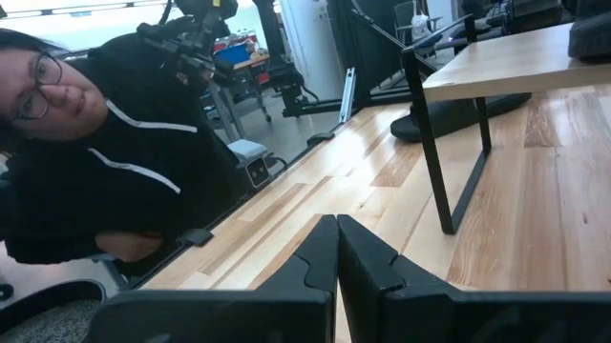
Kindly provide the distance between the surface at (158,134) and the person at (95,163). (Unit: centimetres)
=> approximately 9.5 cm
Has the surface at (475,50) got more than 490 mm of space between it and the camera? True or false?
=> false
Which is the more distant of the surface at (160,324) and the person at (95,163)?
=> the person at (95,163)
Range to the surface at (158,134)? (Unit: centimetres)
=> approximately 49.4 cm
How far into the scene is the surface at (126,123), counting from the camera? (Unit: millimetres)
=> approximately 468 mm
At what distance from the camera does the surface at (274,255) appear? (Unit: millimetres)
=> approximately 347 mm
